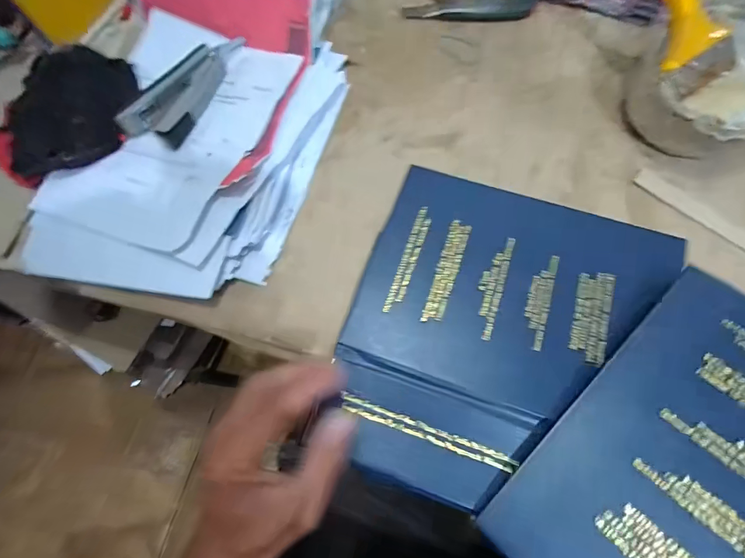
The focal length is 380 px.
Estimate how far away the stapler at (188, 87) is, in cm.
42.5
